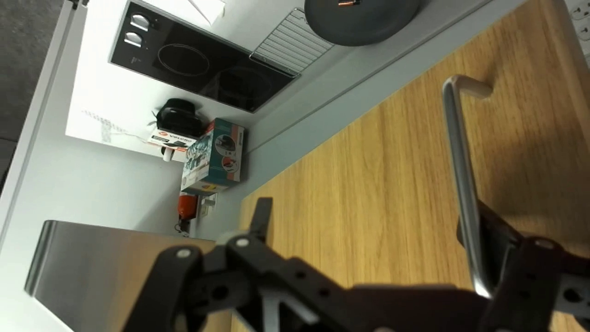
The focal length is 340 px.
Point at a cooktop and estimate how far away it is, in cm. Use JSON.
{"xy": [164, 49], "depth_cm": 96.3}
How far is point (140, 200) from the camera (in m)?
1.627
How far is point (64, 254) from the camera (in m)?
0.379
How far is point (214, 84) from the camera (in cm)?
112.4
